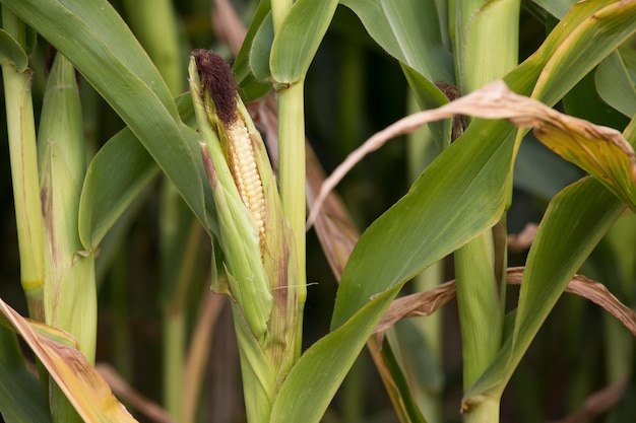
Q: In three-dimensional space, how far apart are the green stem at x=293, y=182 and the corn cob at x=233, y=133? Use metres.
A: about 0.058 m
